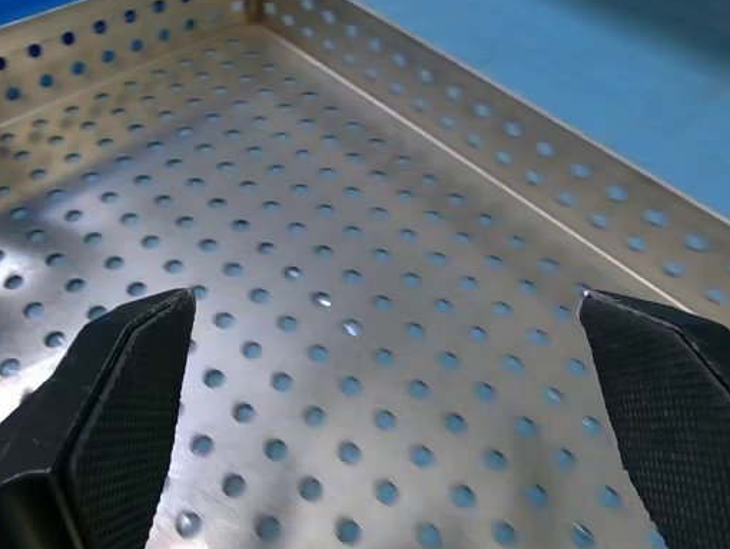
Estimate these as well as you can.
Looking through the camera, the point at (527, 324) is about 196 mm away.
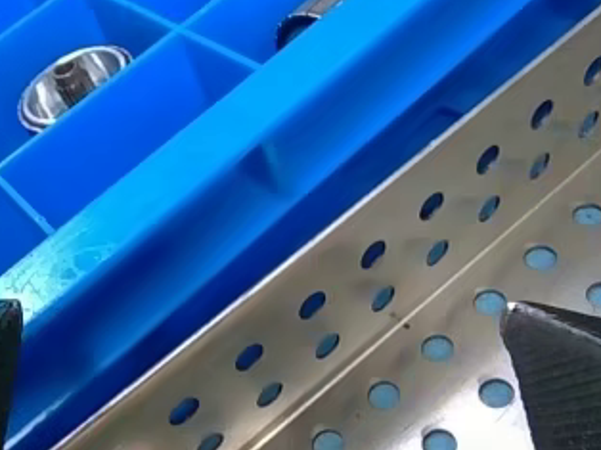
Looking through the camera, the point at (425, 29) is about 144 mm away.
